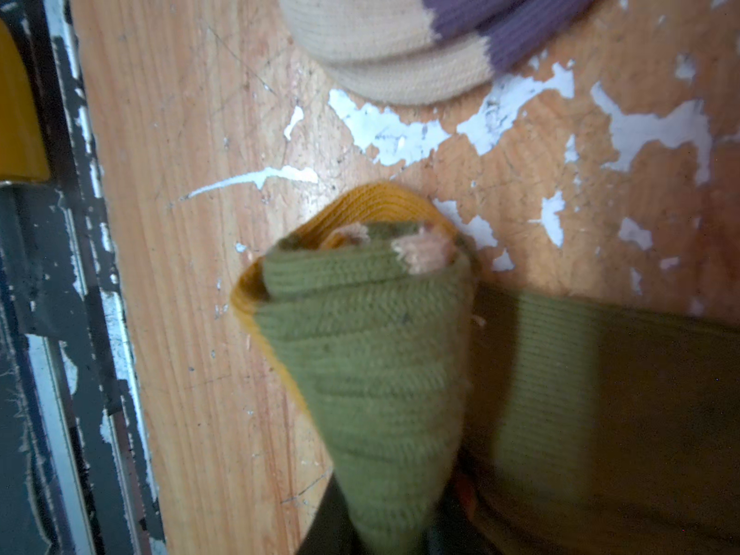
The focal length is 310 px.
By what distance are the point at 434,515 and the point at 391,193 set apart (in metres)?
0.08

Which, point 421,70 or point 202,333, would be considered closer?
point 421,70

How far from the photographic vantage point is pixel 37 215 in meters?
0.14

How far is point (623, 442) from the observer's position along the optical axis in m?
0.09

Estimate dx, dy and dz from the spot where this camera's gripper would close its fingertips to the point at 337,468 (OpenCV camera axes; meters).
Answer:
(-0.011, -0.011, -0.031)

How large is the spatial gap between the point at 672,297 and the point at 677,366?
18mm

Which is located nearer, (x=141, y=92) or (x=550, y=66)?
(x=550, y=66)

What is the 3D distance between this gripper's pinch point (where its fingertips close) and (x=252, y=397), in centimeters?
5.8

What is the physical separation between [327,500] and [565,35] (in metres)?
0.12

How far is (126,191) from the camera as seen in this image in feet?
0.40

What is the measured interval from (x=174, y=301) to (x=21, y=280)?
8.4 cm

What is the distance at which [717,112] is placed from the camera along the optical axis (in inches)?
2.87

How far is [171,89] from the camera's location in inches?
4.37

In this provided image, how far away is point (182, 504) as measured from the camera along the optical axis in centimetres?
14.4

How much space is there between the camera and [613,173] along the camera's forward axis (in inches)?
3.19

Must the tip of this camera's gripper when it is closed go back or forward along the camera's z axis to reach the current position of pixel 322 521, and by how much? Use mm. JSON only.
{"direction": "back", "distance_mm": 35}

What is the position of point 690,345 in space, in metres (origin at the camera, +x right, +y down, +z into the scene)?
(0.088, 0.017, 0.080)

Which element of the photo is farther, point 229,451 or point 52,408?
point 52,408

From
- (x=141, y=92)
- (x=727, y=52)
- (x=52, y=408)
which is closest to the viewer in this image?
(x=727, y=52)

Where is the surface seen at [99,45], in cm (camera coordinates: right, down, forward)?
(-9.7, -7.8, 11.5)

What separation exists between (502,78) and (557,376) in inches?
3.26

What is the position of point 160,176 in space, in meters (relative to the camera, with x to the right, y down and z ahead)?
(-0.077, -0.035, 0.118)

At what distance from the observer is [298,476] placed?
0.412ft

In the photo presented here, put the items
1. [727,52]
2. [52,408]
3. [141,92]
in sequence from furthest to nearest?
[52,408] → [141,92] → [727,52]

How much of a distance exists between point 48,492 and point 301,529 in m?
0.14

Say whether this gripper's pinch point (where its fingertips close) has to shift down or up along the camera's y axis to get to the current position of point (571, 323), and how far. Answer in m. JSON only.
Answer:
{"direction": "up", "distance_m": 0.035}

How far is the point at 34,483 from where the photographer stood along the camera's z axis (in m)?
0.17
